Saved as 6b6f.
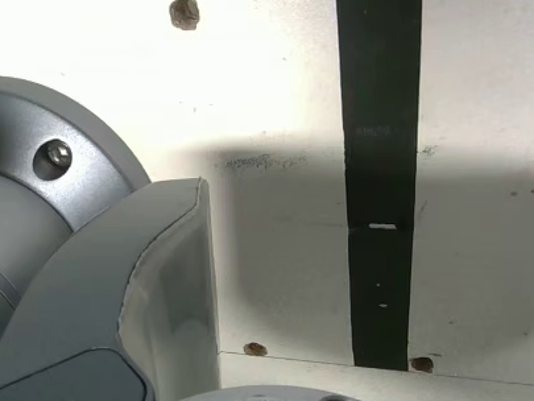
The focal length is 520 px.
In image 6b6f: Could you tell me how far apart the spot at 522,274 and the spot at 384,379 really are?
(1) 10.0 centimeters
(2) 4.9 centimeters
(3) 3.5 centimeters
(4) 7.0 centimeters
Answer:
4
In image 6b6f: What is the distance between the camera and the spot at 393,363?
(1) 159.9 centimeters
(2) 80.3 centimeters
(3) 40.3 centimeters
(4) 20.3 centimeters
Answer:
4
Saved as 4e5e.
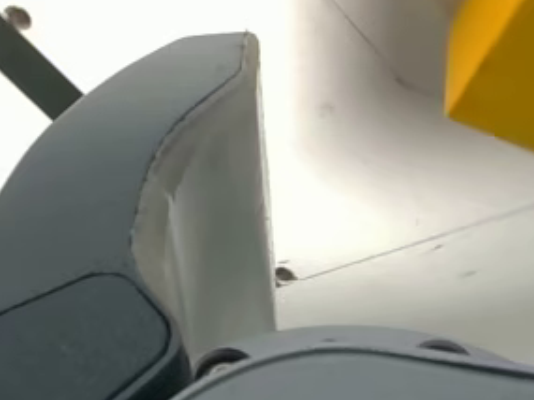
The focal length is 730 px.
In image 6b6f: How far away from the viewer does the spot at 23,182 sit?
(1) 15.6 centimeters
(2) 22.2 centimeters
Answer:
1
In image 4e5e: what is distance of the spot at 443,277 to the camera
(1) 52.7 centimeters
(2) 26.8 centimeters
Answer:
2
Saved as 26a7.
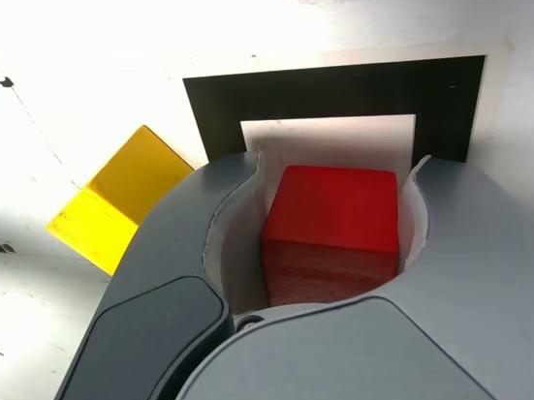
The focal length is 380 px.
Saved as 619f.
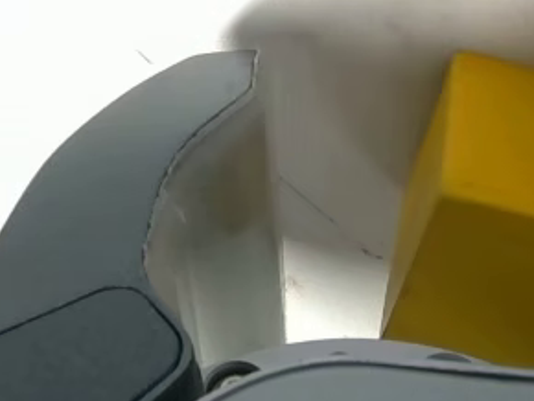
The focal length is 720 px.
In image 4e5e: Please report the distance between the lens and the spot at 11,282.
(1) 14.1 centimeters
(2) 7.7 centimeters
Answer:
2
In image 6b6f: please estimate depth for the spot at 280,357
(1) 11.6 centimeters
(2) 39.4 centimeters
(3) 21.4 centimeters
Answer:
3
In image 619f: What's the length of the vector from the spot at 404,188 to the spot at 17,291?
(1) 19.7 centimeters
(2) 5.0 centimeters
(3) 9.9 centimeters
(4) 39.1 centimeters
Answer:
3
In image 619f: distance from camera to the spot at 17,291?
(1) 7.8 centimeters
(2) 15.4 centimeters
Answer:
1
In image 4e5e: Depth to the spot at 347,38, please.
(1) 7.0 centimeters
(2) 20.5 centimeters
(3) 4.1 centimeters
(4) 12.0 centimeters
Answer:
2
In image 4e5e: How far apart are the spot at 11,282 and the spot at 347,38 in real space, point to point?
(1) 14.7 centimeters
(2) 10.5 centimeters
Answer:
1
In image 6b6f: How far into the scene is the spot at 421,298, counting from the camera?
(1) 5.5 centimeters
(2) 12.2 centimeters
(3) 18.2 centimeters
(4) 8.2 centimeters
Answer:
3
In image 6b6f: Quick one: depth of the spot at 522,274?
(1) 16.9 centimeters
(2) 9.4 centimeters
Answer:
1
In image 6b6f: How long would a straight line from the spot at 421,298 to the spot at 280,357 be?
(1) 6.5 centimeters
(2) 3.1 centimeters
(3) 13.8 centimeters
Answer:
1
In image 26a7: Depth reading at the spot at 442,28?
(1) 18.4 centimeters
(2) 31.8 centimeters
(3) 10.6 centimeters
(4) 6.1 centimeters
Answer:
3
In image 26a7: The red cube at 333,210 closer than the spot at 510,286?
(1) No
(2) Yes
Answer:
1
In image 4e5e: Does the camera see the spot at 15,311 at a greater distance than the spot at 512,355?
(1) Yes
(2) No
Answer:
2
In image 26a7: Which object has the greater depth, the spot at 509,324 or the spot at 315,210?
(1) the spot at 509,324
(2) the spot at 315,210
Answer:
2
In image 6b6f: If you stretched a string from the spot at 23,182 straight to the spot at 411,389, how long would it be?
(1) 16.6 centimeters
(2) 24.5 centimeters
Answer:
1
